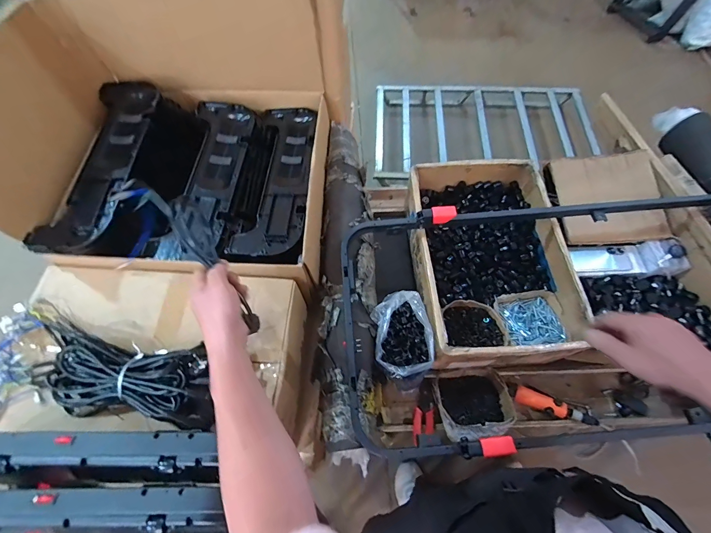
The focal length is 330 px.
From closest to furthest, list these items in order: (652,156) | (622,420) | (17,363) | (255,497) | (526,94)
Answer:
(255,497) < (17,363) < (622,420) < (652,156) < (526,94)

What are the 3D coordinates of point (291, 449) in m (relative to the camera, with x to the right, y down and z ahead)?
(-0.083, 0.238, 0.433)

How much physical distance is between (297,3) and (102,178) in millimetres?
582

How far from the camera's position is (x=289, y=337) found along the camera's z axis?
0.654 meters

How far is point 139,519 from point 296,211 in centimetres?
60.1

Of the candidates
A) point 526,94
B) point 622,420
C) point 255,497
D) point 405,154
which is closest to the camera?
point 255,497

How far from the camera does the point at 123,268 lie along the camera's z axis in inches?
27.33

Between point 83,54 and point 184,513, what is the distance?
3.266ft

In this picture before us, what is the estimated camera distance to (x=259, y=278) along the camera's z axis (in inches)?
26.30

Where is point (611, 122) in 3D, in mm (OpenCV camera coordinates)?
(798, -450, 1041)

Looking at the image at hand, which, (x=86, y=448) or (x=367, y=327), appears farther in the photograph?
(x=367, y=327)

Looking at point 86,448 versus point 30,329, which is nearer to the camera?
point 86,448

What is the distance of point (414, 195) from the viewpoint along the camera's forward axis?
0.873 meters

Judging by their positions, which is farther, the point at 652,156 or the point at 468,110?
the point at 468,110

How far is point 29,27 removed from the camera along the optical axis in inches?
27.09

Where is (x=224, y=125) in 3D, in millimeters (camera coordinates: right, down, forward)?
(-353, -380, 896)

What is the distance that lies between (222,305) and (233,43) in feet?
2.358

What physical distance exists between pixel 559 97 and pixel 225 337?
2.603 meters

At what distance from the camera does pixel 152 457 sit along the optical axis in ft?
1.532

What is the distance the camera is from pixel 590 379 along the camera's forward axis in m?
0.863

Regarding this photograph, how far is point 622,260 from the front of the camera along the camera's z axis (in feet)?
2.901

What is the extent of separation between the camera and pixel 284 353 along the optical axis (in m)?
0.633

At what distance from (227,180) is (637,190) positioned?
1.103 m
